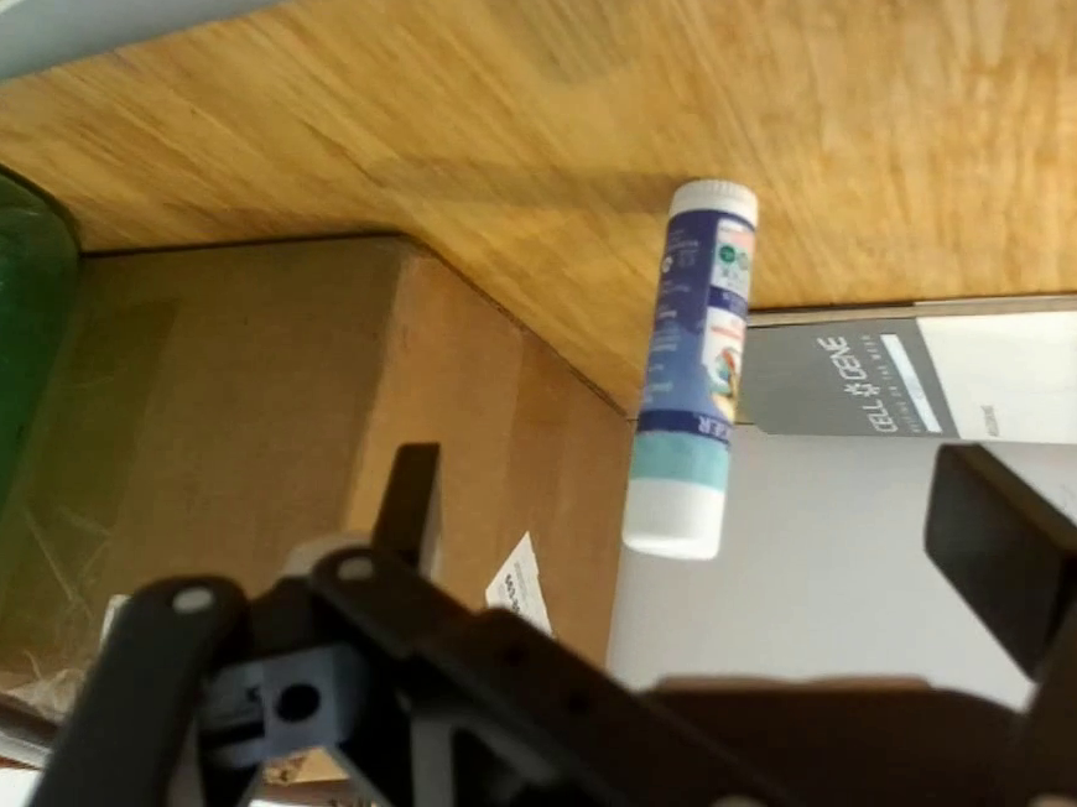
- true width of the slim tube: 2.2 cm.
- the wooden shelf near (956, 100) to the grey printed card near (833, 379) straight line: 16.4 cm.
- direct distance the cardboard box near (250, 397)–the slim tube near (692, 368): 14.6 cm.
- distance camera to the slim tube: 21.2 cm.
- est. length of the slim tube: 9.3 cm.
